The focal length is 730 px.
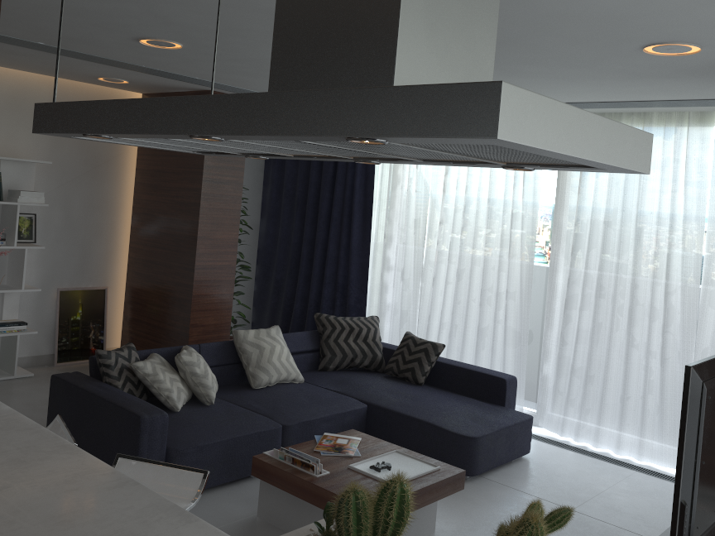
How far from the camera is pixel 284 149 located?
129 centimetres

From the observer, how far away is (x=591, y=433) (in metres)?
5.76

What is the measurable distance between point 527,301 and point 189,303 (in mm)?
2849

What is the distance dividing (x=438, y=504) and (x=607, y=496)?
3.85 ft

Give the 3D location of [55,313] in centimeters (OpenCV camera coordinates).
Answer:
(-272, 41, 660)

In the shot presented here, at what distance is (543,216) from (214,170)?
9.26 ft

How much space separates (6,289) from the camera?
5977mm

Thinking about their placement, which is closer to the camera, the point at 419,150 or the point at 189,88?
the point at 419,150

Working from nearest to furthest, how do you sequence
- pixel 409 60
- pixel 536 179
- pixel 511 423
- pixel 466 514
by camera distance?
1. pixel 409 60
2. pixel 466 514
3. pixel 511 423
4. pixel 536 179

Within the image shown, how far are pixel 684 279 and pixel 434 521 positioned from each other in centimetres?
259

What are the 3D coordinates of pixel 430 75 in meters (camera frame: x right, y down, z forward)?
(0.10, -0.27, 1.01)

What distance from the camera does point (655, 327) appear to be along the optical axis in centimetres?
541

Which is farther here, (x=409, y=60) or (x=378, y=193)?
(x=378, y=193)

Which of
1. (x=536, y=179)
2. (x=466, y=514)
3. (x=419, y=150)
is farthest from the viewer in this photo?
(x=536, y=179)

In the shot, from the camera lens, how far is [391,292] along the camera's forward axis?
708 centimetres

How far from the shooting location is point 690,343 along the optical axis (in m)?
5.25

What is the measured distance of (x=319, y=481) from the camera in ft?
12.0

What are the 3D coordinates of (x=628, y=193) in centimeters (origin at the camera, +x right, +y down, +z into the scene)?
(203, -56, 550)

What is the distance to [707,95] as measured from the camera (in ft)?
14.6

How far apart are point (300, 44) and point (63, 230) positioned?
604cm

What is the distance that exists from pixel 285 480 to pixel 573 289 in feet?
9.86

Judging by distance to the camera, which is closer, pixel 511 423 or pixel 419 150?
pixel 419 150

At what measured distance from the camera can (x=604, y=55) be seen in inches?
141
